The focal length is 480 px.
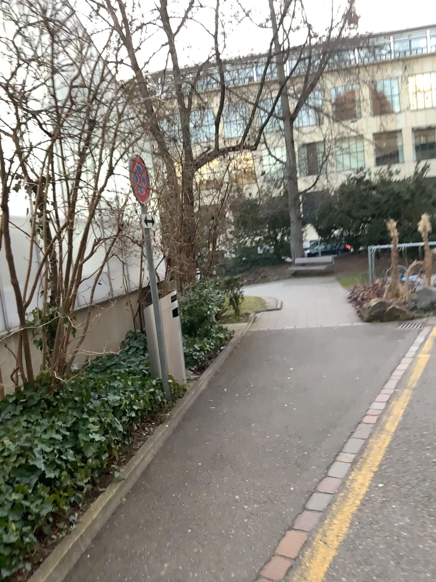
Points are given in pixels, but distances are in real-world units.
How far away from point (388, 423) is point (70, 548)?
8.21ft

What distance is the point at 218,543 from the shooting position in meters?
2.47

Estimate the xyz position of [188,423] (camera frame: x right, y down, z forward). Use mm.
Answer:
(-247, 1198, 4180)

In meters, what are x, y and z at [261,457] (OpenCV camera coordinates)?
(0.31, 1.21, 3.40)

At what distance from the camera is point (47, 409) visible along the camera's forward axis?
3.42 meters

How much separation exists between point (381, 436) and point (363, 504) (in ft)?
3.16

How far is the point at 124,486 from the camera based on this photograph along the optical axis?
302 centimetres

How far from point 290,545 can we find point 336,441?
1.28 meters

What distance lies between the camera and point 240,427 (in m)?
3.98

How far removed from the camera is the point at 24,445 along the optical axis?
2912 millimetres

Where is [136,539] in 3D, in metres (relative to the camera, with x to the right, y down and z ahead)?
(-0.43, 1.35, 2.57)

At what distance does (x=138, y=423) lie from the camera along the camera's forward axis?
3873 mm

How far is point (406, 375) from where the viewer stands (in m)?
4.82

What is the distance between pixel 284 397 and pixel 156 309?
149 centimetres

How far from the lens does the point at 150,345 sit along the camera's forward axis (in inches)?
183

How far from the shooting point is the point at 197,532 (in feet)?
8.48

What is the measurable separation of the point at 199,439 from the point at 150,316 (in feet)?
4.50
